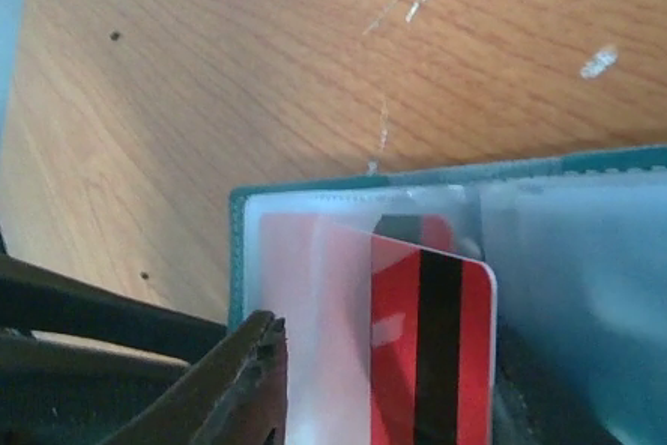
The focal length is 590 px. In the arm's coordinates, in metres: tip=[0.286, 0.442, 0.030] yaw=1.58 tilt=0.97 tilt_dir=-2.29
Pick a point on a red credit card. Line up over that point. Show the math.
Red credit card: pixel (433, 298)
Going straight down, the gripper lands at: (395, 336)
Gap right in the image ≈ 0.009 m
Gap up in the image ≈ 0.007 m
Image right, in the arm's axes = (cos(yaw), sin(yaw)) = (cos(1.58), sin(1.58)) = (-0.009, 1.000)
Image up, in the arm's axes = (-sin(yaw), cos(yaw)) = (-1.000, -0.009)
Move = gap right × image right + gap up × image up = 0.009 × (-0.009, 1.000) + 0.007 × (-1.000, -0.009) = (-0.007, 0.009) m
New position = tip + move = (0.286, 0.442) + (-0.007, 0.009) = (0.279, 0.451) m
Length of the move = √((-0.007)² + 0.009²) = 0.011 m
Lined up before moving (within 0.02 m)? 0.011 < 0.02, so yes
